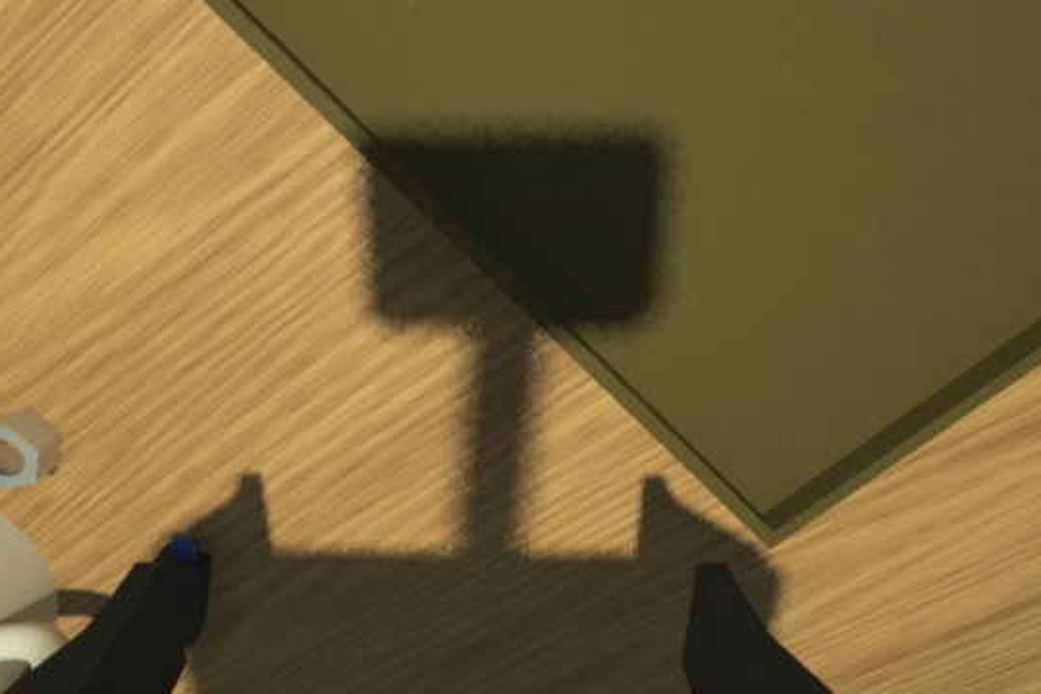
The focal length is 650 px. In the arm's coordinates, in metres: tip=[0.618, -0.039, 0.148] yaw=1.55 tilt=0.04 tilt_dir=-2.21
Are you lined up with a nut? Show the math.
Nut: pixel (4, 455)
Spot straight below the gripper: (453, 447)
Error right in the image ≈ -0.131 m
Error up in the image ≈ -0.003 m
Image right, in the arm's axes = (cos(yaw), sin(yaw)) = (cos(1.55), sin(1.55)) = (0.021, 1.000)
Image up, in the arm's axes = (-sin(yaw), cos(yaw)) = (-1.000, 0.021)
Move = error right * image right + error up * image up = -0.131 * (0.021, 1.000) + (-0.003) * (-1.000, 0.021) = (0.000, -0.131) m
Target = tip + move = (0.618, -0.039) + (0.000, -0.131) = (0.618, -0.170) m
Length of the move = sqrt(0.000^2 + (-0.131)^2) = 0.131 m
Lined up (within 0.02 m)? 0.131 >= 0.02, so no
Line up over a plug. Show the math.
Plug: pixel (187, 583)
Spot straight below the gripper: (453, 447)
Error right in the image ≈ -0.082 m
Error up in the image ≈ -0.045 m
Image right, in the arm's axes = (cos(yaw), sin(yaw)) = (cos(1.55), sin(1.55)) = (0.021, 1.000)
Image up, in the arm's axes = (-sin(yaw), cos(yaw)) = (-1.000, 0.021)
Move = error right * image right + error up * image up = -0.082 * (0.021, 1.000) + (-0.045) * (-1.000, 0.021) = (0.043, -0.083) m
Target = tip + move = (0.618, -0.039) + (0.043, -0.083) = (0.661, -0.122) m
Length of the move = sqrt(0.043^2 + (-0.083)^2) = 0.093 m
Lined up before moving (within 0.02 m)? 0.093 >= 0.02, so no
